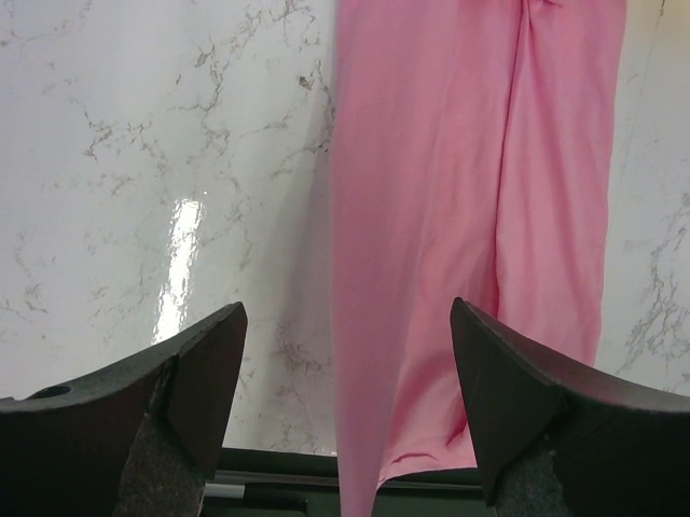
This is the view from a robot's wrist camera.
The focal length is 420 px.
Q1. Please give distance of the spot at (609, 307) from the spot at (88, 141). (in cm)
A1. About 45.0 centimetres, straight-line.

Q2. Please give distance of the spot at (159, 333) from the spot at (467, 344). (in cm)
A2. About 24.5 centimetres, straight-line.

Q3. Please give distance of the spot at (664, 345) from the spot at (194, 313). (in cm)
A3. About 43.8 centimetres, straight-line.

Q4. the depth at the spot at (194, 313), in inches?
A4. It's 12.0 inches away.

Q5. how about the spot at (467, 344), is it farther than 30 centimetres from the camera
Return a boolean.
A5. false

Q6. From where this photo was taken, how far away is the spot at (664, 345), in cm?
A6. About 41.2 centimetres from the camera.

